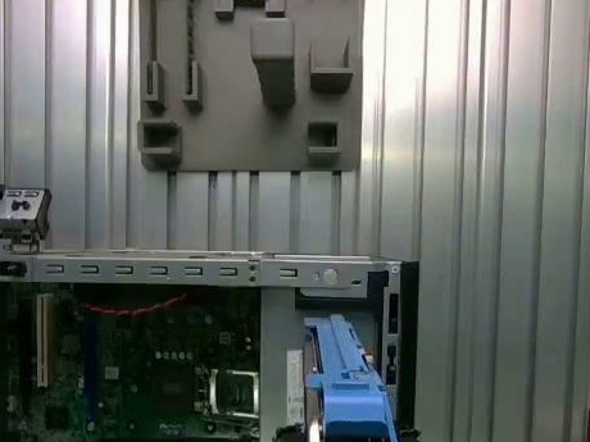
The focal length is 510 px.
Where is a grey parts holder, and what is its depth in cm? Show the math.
Location: (237, 14)
Endpoints: (141, 62), (361, 62)
Size in the image = 361 - 141 = 220 px
Physical size ≈ 20.3 cm
Distance from the camera = focal length * physical size / size in the image = 510 * 20.3 / 220 = 47.1 cm
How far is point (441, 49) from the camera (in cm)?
48.4
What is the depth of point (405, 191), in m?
0.49
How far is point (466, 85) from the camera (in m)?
0.49
